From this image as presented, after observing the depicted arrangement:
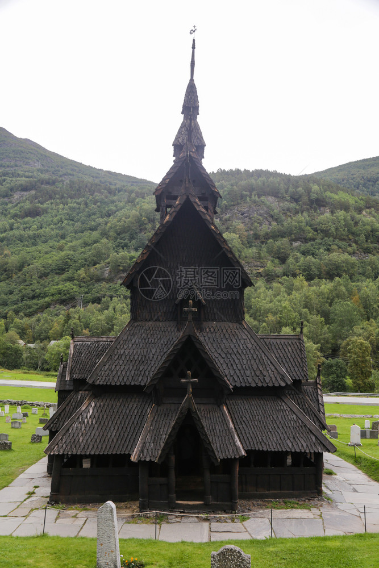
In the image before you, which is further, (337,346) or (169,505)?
(337,346)

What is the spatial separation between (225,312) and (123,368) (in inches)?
166

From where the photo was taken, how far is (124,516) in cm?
1114

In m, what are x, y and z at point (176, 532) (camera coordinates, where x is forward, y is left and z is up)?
(10.22, 0.33, -6.37)

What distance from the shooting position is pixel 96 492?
40.0 ft

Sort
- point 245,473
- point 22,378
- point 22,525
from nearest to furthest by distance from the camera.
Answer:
point 22,525 → point 245,473 → point 22,378

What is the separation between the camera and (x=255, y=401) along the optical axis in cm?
1345

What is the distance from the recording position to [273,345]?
15.3 m

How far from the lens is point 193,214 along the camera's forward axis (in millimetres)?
15047

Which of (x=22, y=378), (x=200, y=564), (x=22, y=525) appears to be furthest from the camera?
(x=22, y=378)

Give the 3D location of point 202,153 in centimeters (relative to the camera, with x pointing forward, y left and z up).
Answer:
(1706, -56, 560)

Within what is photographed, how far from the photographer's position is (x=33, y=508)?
1187cm

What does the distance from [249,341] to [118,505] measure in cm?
668

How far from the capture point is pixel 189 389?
1168cm

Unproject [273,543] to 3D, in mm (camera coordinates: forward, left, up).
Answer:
(9391, -1980, -6119)

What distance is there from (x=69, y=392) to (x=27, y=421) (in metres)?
17.1

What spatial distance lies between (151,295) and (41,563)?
8430 millimetres

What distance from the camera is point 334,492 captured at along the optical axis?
13547 millimetres

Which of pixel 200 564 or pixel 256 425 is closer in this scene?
pixel 200 564

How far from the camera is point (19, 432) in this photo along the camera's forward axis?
26016 mm

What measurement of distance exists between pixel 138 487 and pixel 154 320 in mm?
5404

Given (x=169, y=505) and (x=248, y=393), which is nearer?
(x=169, y=505)

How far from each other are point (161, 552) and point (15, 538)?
12.1ft
